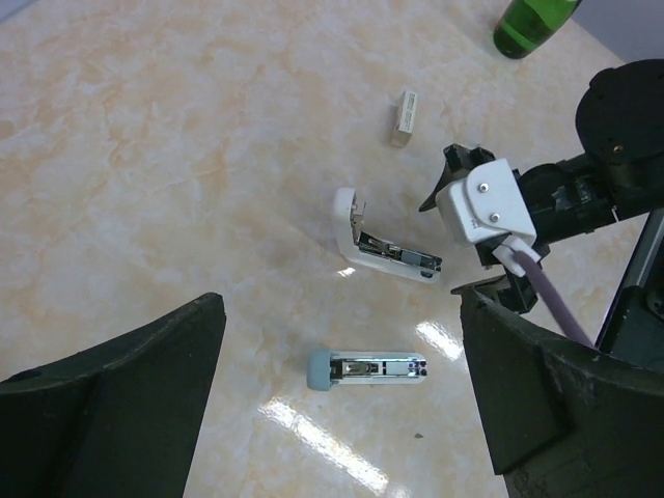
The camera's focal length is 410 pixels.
**What's the distance to the spot at (320, 154) from the camera position in centimeters? Digits only.**
44.2

**What is the direct line distance between the spot at (195, 325) and the spot at (501, 229) in centimeters? Digits only.**
19.2

**The spot at (554, 195) further away than the spot at (95, 170)? Return a boolean.**
False

**What depth would a depth sensor at the camera report for the spot at (481, 328) in centimeters? Digits only.**
12.3

**I'd like the distance from the camera to the spot at (501, 229). (in centimeters) Digits only.**
24.6

**Where along the depth axis is the spot at (195, 325), counting from the camera in centimeters? Digits only.**
12.2

**Distance of the spot at (176, 279) from the lens in centimeters? Digits only.**
37.3

**If I drew a straight line from the spot at (481, 328) to the spot at (554, 195), how long would it be in centimeters? Digits only.**
21.0

